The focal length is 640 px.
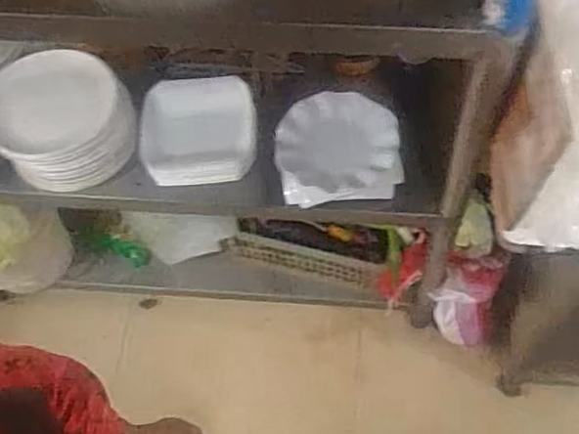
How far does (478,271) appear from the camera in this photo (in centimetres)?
131.4

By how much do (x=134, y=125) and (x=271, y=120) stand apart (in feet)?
0.790

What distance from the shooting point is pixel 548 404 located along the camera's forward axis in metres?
1.453

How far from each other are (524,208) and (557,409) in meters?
0.850

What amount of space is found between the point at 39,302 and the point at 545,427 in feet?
4.111

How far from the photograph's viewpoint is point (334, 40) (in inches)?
30.02

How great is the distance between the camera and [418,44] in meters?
0.754

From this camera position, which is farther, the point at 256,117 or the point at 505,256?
the point at 505,256

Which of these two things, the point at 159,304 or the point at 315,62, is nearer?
the point at 315,62

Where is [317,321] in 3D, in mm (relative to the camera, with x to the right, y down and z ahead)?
(73, 270, 1668)

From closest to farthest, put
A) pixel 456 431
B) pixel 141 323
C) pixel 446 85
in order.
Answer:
pixel 446 85
pixel 456 431
pixel 141 323

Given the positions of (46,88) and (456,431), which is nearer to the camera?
(46,88)

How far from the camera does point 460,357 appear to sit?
61.89 inches

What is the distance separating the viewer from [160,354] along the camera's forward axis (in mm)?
1643

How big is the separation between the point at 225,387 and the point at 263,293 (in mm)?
256

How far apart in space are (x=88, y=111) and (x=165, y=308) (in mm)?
693

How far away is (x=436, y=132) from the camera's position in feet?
3.612

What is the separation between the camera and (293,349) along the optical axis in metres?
1.641

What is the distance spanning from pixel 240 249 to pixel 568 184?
905 millimetres

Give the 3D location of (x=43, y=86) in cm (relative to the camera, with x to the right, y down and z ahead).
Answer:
(-43.4, -23.1, 116.4)

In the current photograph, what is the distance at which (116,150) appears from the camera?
113.1cm

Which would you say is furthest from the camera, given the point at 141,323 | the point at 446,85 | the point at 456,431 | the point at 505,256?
the point at 141,323

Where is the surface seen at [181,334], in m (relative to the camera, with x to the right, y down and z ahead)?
(-0.277, 0.303, 1.670)
